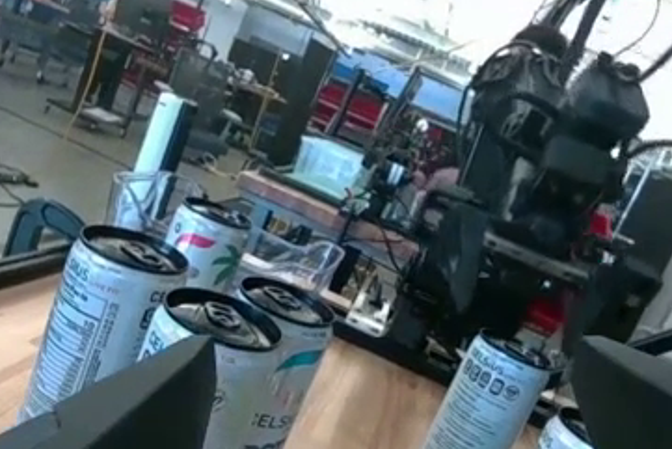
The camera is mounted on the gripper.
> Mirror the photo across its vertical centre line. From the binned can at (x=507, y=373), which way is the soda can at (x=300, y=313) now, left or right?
right
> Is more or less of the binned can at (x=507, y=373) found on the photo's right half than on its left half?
more
